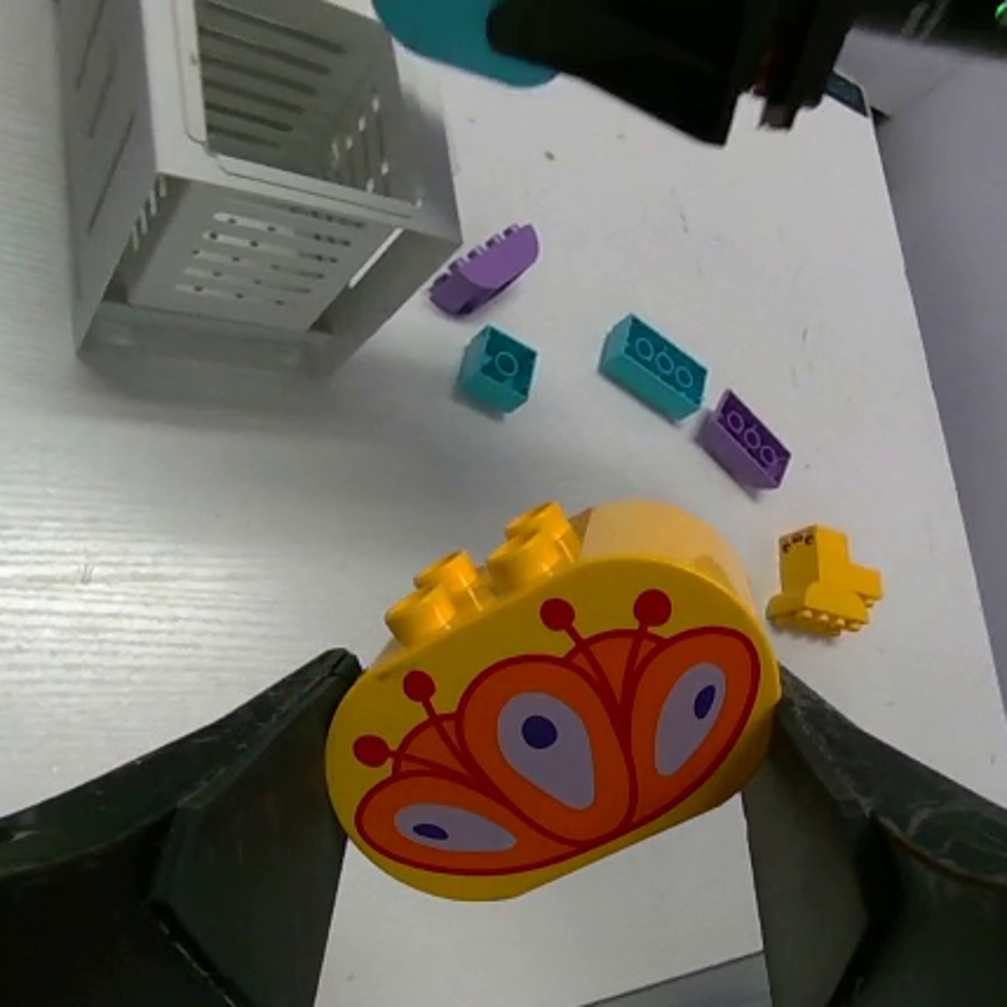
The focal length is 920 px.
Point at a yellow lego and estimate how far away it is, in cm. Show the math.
Location: (566, 698)
Edges: (329, 790), (749, 601)
Apparent size = sqrt((749 - 329)^2 + (790 - 601)^2) = 461 px
Real size ≈ 6.2 cm
Distance from the camera = focal length * real size / apparent size = 920 * 6.2 / 461 = 12.4 cm
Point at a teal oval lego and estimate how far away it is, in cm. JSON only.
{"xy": [463, 45], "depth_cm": 28.2}
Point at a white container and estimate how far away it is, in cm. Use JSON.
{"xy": [238, 210], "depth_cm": 30.4}
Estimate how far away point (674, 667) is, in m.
0.117
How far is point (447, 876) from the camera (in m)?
0.131
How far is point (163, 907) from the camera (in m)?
0.078
